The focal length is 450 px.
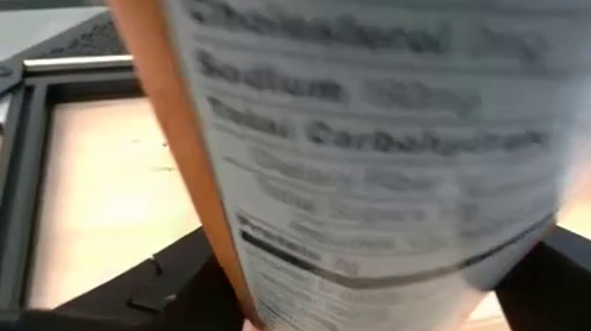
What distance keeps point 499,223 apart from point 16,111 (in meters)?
0.316

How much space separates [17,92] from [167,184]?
0.376ft

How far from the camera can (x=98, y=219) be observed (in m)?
0.289

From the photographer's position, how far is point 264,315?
0.274ft

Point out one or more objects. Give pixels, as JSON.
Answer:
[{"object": "narrow nutrition panel", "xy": [296, 285]}]

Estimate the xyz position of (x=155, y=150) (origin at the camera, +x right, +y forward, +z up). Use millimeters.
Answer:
(-97, 323, 11)

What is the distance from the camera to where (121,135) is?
1.074 ft

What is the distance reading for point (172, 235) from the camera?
0.287 metres

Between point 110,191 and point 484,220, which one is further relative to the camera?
point 110,191

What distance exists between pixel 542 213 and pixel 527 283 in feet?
0.090

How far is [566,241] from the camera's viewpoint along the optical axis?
78 mm

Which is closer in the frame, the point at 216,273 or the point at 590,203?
the point at 216,273

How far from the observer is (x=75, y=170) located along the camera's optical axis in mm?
307

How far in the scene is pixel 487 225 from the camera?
0.198 ft

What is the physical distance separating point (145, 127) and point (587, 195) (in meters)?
0.335

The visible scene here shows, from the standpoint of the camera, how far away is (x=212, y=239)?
75 millimetres

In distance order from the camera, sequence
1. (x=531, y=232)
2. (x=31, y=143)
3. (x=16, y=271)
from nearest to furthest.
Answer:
(x=531, y=232) < (x=16, y=271) < (x=31, y=143)

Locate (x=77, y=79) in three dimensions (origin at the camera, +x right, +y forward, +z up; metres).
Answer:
(-0.153, 0.326, 0.061)
